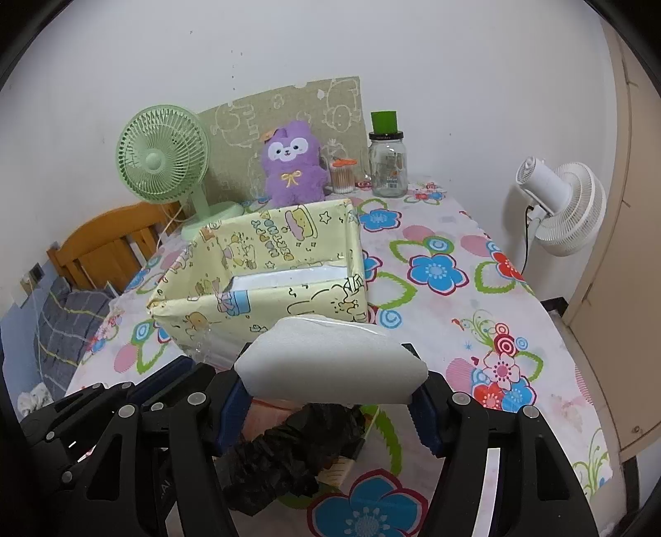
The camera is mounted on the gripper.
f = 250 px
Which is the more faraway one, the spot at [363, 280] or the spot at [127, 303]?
spot at [127, 303]

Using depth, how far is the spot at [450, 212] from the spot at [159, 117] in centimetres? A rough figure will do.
58

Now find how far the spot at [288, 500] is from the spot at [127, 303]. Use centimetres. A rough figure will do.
45

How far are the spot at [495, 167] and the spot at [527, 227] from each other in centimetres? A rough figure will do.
20

